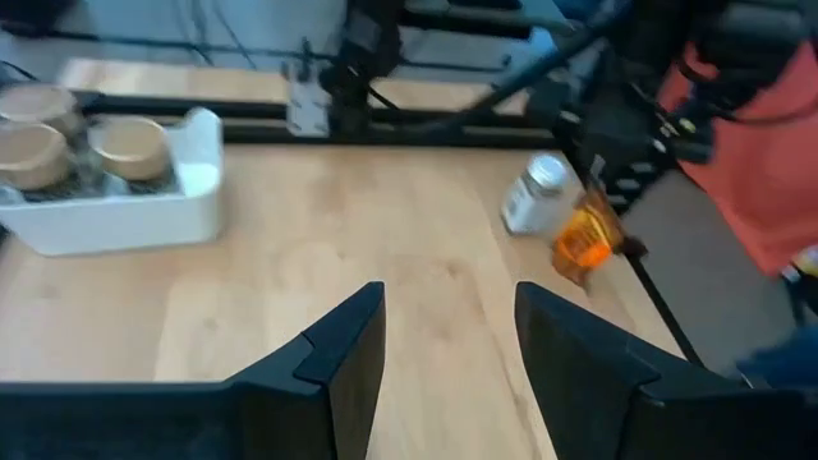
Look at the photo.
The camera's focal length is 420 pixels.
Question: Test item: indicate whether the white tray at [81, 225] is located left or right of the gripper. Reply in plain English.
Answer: To center on the white tray at [81, 225], the arm must translate left.

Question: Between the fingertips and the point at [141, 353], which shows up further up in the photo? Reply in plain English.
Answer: The fingertips are further up in the photo.

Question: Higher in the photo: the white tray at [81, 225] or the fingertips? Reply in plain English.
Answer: The white tray at [81, 225] is higher in the photo.

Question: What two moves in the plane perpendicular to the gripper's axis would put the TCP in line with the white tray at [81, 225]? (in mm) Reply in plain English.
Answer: Aligning the claw with the white tray at [81, 225] in the end effector's frame takes 323 mm left and 68 mm down.

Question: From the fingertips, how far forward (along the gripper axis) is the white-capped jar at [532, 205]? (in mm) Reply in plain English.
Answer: The gripper's remaining advance to be level with the white-capped jar at [532, 205] is 392 mm.

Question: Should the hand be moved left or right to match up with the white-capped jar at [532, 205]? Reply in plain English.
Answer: The side of the gripper that the white-capped jar at [532, 205] is on is the right.

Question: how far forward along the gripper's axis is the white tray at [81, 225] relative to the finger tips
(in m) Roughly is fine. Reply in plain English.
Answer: In the gripper's forward direction, the gap from the tips to the white tray at [81, 225] measures 0.27 m.

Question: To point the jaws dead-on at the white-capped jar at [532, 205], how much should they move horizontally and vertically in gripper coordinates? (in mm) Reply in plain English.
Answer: To line the gripper up with the white-capped jar at [532, 205] in its own frame, it should move 135 mm right and 84 mm down.

